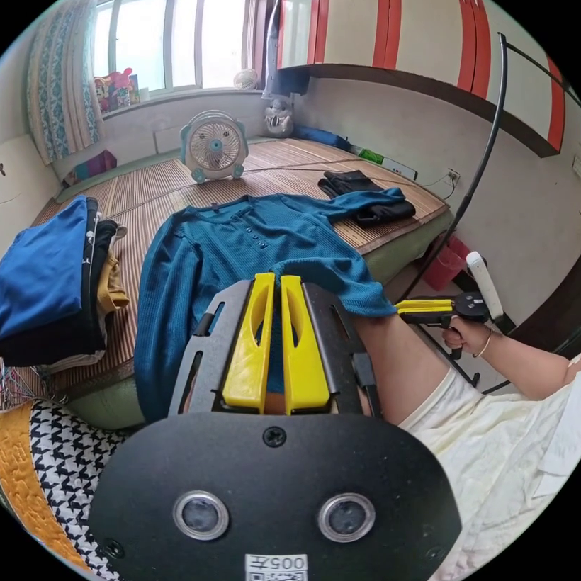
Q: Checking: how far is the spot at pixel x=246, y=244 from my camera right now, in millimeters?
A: 532 millimeters
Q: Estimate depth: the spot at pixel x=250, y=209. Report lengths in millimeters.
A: 618 millimeters
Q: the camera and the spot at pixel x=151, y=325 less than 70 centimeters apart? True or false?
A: True
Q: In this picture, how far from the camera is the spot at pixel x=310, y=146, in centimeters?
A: 137.8 centimeters
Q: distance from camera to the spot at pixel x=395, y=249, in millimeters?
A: 646 millimeters
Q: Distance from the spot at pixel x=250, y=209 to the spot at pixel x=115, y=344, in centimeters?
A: 55.1 centimeters
